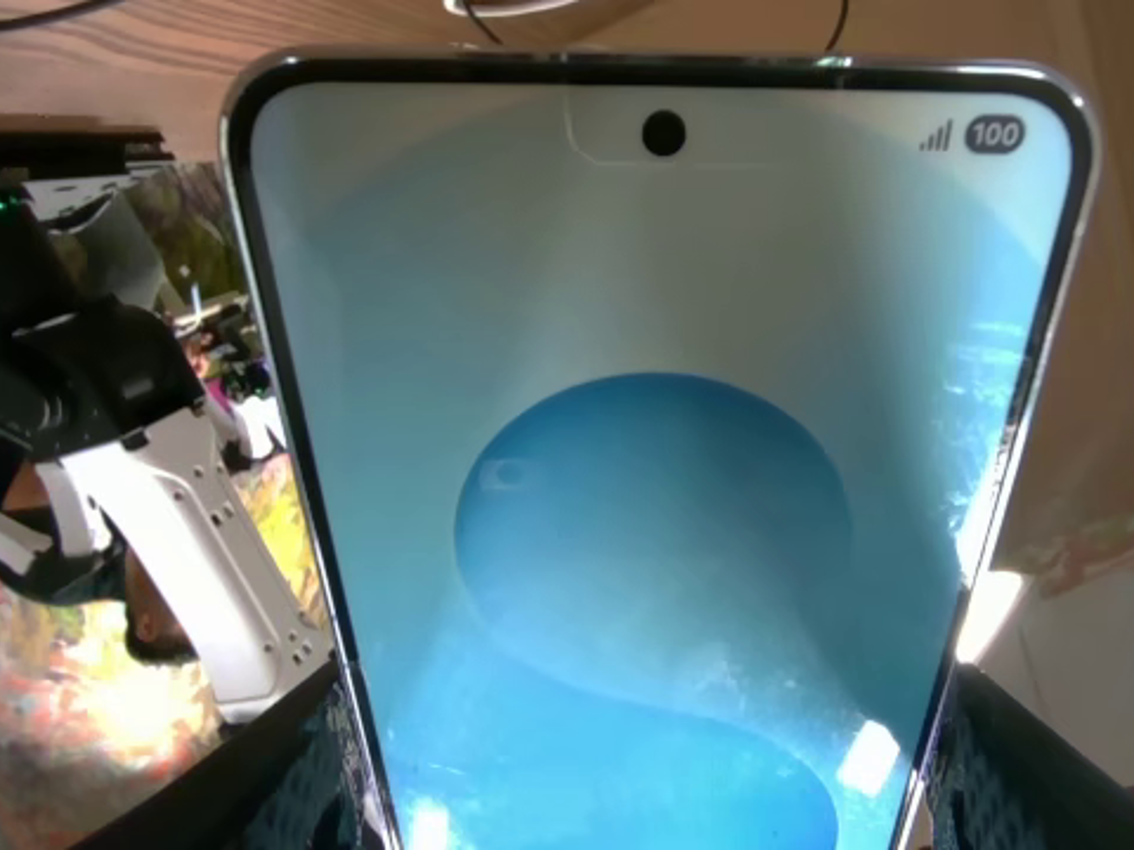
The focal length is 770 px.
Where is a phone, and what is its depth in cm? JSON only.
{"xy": [657, 284], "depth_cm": 6.6}
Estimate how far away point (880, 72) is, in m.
0.06
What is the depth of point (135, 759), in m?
2.17
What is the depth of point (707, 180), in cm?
6.3
